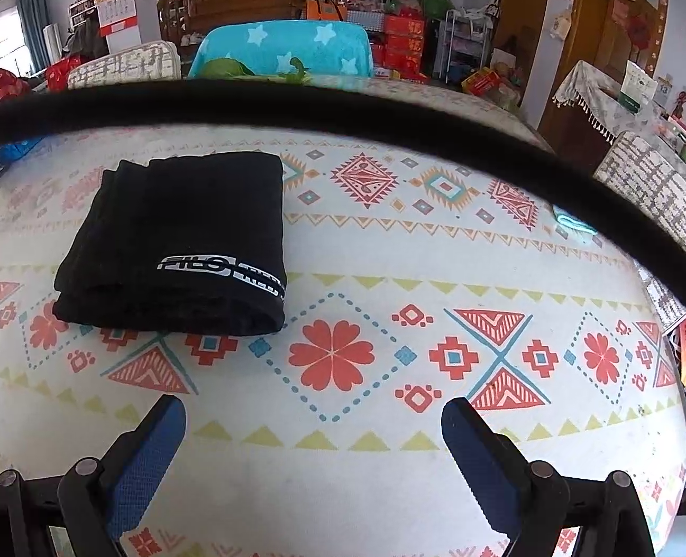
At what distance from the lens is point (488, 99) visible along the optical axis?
8.496ft

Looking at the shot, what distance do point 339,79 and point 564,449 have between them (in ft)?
2.34

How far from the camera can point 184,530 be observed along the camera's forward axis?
125 mm

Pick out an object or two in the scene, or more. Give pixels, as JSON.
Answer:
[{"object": "black cable", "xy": [318, 101]}]

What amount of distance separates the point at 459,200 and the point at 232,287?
268mm

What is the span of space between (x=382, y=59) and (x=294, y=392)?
9.205ft

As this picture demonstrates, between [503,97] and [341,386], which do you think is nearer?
[341,386]

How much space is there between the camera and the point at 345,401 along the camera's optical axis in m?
0.19

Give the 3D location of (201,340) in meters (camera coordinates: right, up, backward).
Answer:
(-0.097, -0.042, -0.207)

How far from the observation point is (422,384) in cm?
19.9

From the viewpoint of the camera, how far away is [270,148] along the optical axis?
1.245ft

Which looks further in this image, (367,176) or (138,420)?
(367,176)

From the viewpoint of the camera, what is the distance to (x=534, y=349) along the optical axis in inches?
8.78

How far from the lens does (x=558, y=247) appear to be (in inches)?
12.18

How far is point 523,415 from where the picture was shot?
0.19m

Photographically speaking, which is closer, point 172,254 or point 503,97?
point 172,254

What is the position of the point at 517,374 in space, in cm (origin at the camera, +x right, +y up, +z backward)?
(13.0, -6.7, -20.8)

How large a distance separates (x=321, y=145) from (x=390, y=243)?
0.19 meters
